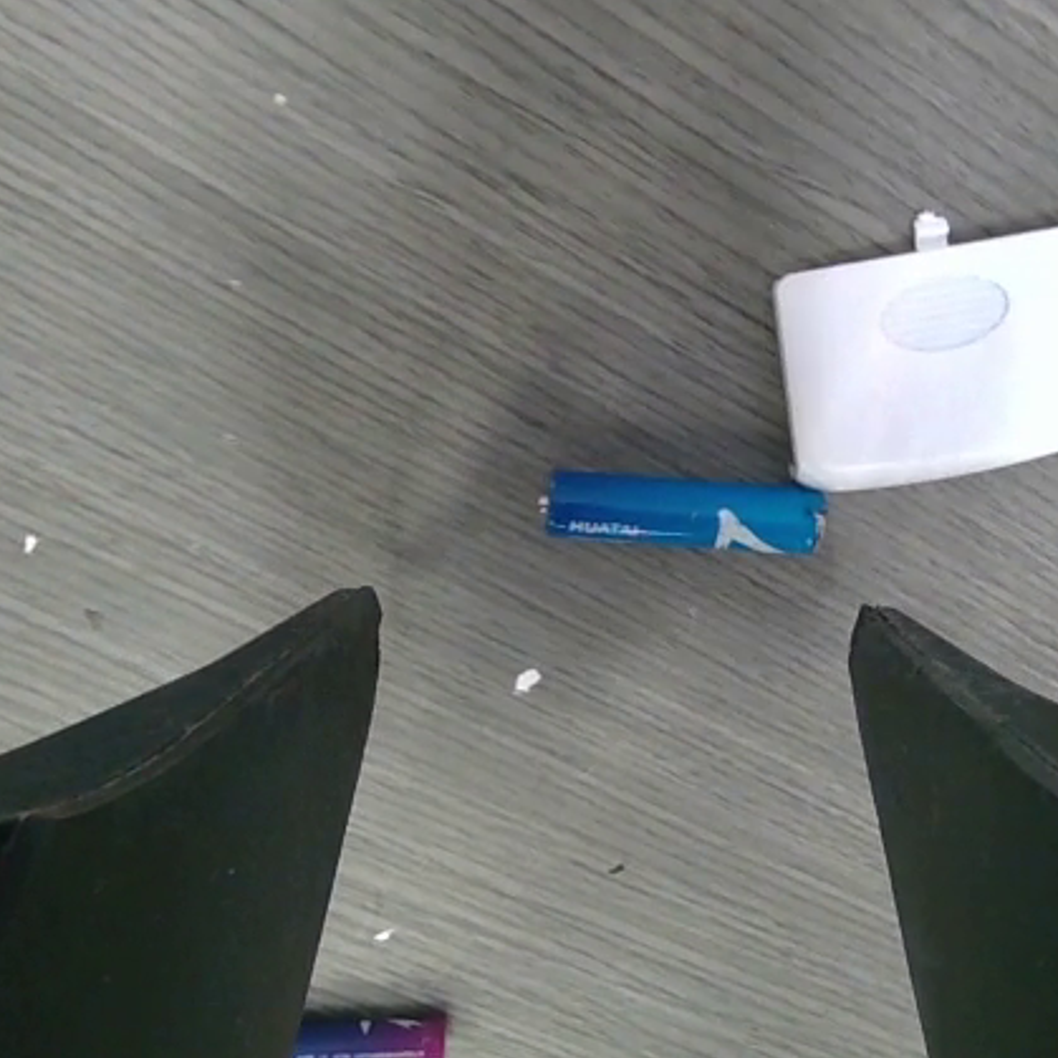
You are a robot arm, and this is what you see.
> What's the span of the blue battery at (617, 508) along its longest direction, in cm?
Approx. 4.2cm
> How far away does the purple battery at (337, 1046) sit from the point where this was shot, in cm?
Approx. 18.7cm
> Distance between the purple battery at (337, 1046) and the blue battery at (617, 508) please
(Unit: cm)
Approx. 12.2cm
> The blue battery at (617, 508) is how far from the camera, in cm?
Approx. 14.8cm
